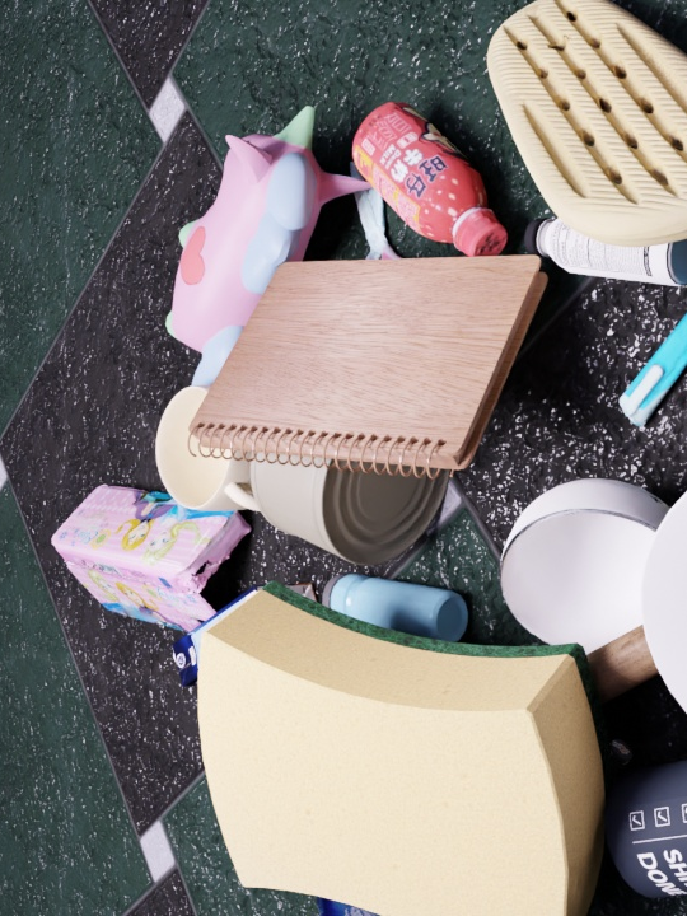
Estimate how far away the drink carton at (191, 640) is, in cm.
96.1
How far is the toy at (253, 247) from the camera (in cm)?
91.6
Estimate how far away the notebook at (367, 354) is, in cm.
76.7
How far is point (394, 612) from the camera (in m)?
0.836
